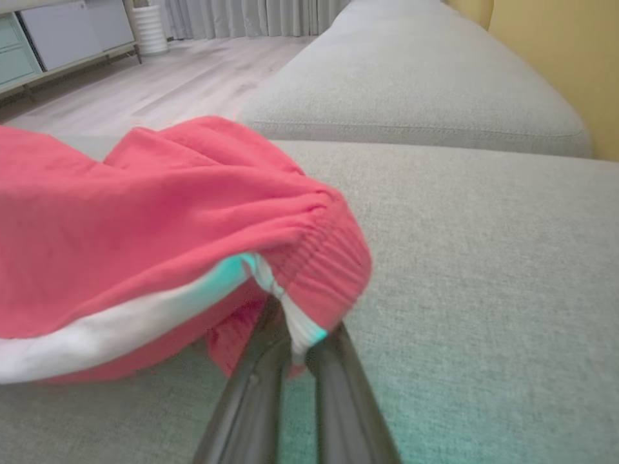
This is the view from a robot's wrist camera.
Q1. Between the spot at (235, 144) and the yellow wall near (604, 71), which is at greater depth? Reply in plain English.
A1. Between the spot at (235, 144) and the yellow wall near (604, 71), the one lying at greater depth is the yellow wall near (604, 71).

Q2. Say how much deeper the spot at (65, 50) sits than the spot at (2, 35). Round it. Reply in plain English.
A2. Measured from the camera, the spot at (65, 50) sits behind the spot at (2, 35) by 0.36 m.

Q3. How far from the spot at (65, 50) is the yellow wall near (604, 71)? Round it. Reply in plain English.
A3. The actual distance between the yellow wall near (604, 71) and the spot at (65, 50) is close to 2.65 m.

